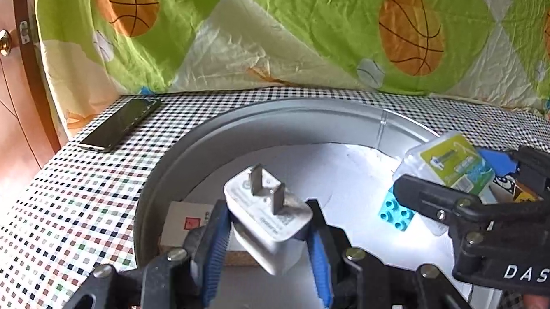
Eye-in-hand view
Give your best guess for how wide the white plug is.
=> about 1.8 inches
